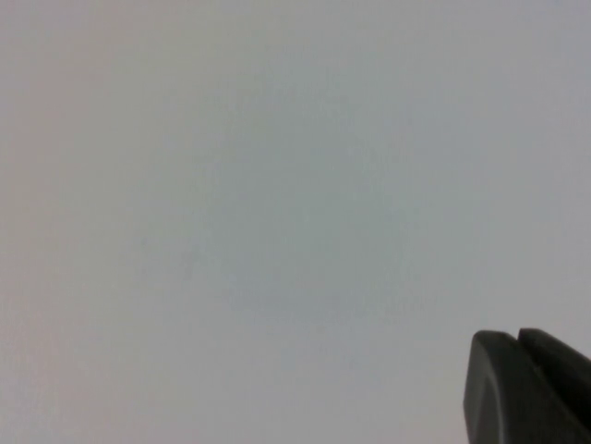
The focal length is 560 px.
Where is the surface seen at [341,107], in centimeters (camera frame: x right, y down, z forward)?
(2.9, -7.1, 32.6)

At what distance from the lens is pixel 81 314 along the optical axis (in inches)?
13.02

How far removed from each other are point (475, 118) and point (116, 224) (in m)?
0.22

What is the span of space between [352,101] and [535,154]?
0.11m

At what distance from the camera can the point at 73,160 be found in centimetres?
33.1

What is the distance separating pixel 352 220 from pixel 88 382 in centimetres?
18.2

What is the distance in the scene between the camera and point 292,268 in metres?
0.33

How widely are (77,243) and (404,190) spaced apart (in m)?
0.20

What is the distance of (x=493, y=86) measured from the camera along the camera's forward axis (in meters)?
0.33

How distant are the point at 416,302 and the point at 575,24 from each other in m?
0.19

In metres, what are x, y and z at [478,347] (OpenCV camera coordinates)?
(0.035, 0.022, 0.106)

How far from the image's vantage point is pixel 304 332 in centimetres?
32.6

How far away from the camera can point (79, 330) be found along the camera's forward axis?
1.085 feet

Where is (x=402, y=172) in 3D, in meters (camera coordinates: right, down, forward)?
(0.064, -0.033, 0.326)

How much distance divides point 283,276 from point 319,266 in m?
0.02

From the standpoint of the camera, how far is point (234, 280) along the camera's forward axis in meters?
0.33

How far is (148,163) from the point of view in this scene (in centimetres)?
32.9

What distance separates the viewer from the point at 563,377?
0.09 meters
